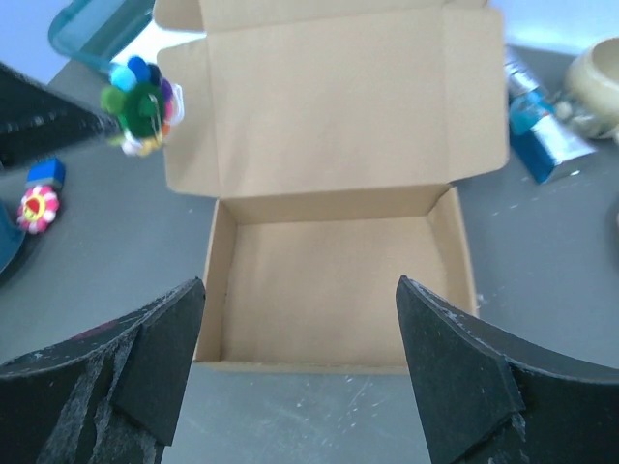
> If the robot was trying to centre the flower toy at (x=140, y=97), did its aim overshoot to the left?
No
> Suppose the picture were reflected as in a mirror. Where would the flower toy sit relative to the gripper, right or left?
Right
